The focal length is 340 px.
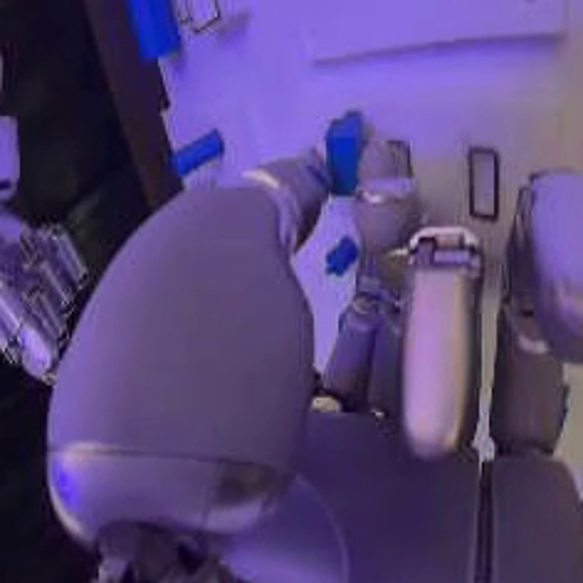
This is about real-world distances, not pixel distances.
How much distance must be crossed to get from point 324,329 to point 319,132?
135mm

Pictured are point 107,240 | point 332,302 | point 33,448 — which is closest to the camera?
point 332,302

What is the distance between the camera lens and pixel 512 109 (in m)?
0.086

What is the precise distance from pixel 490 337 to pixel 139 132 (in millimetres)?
451

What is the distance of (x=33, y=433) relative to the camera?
85.6 centimetres

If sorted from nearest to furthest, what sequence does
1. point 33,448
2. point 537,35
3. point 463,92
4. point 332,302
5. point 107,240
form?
point 537,35
point 463,92
point 332,302
point 33,448
point 107,240

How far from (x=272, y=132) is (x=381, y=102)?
0.083 metres

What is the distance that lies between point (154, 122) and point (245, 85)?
222 mm

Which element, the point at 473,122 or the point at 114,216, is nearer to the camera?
the point at 473,122

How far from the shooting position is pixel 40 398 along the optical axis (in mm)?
945

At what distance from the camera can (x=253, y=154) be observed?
21.3cm

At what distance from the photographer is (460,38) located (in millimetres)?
85

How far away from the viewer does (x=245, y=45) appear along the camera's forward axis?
0.559ft

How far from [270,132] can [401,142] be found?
0.303 ft

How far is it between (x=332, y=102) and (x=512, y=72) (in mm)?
83

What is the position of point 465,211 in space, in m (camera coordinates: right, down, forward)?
(0.066, -0.023, 0.115)

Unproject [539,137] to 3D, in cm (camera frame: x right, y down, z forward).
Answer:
(8.0, -3.6, 8.4)

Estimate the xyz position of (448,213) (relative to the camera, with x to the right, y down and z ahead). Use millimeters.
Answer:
(62, -23, 121)

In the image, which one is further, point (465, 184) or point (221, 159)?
point (221, 159)

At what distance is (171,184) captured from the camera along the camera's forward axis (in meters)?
0.397

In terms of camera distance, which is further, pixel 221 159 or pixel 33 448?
pixel 33 448

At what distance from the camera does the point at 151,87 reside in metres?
0.316

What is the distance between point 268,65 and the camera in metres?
0.166
